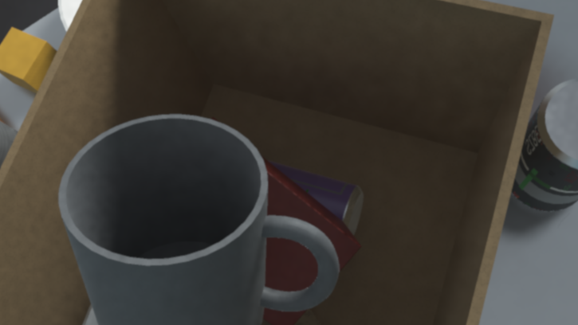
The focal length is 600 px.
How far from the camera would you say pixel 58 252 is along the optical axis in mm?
398

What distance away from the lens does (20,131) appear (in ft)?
1.10

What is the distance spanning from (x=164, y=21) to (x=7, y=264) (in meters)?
0.20

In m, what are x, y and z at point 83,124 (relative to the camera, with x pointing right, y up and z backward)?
(-0.132, 0.024, -0.384)

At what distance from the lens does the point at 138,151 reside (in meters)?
0.30

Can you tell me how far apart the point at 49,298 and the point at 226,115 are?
0.23 m

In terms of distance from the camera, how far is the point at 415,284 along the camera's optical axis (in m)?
0.49

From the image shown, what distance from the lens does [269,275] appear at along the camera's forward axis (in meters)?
0.38

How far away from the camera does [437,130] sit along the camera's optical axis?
0.50 meters

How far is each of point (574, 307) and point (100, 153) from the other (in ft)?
1.25

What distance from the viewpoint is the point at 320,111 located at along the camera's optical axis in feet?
1.79

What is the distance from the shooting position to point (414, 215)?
19.93 inches

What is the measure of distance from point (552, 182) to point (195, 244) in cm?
25.2

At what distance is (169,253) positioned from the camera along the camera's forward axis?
356mm

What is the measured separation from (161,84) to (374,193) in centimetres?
20.0

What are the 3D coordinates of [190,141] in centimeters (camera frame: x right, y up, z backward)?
(-5.0, 1.1, -30.5)

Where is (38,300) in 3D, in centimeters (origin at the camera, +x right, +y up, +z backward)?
(-16.3, -9.0, -39.1)
